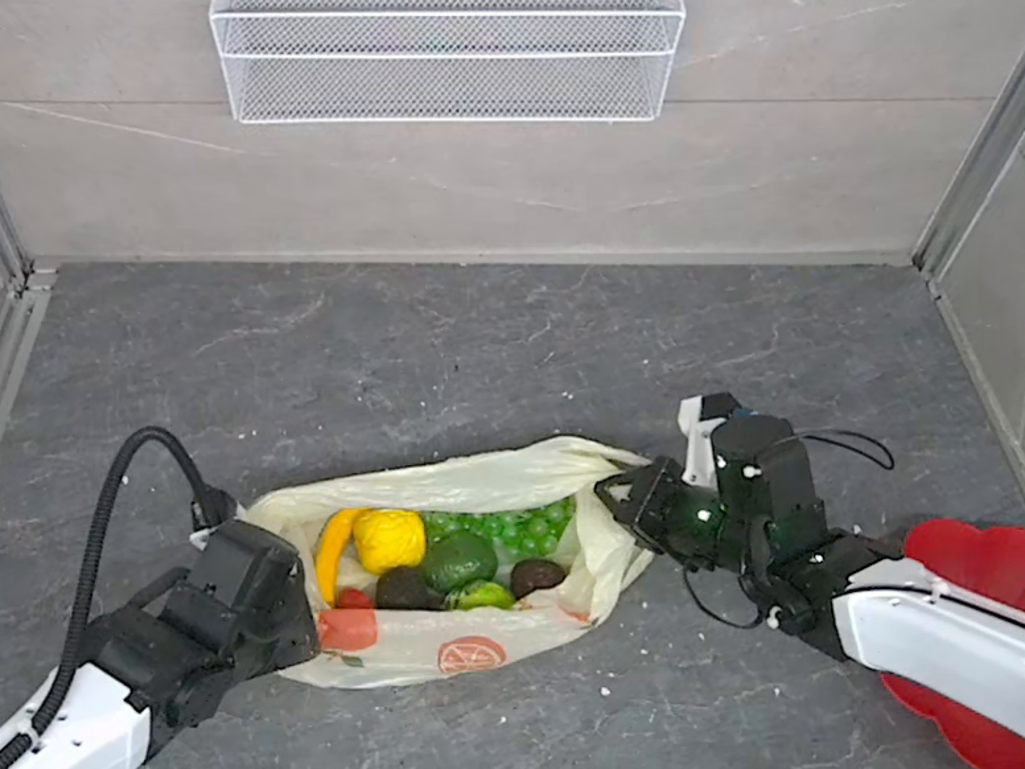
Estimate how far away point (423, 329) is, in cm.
116.6
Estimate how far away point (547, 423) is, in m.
1.080
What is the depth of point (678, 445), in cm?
105.6
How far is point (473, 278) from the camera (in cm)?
122.5
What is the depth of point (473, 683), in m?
0.891
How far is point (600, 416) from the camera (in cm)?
108.2
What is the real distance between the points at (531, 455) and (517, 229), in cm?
43.2
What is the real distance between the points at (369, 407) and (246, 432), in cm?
14.0
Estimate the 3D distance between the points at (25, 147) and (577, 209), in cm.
67.1
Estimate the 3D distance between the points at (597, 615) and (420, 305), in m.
0.493
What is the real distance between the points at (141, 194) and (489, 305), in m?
0.454
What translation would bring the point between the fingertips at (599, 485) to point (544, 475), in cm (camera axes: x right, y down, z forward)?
-5.2, -1.2, -1.6
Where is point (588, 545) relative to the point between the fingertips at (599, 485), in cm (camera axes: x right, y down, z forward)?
-1.8, 4.5, -4.9
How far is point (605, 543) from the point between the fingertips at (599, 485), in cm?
6.9
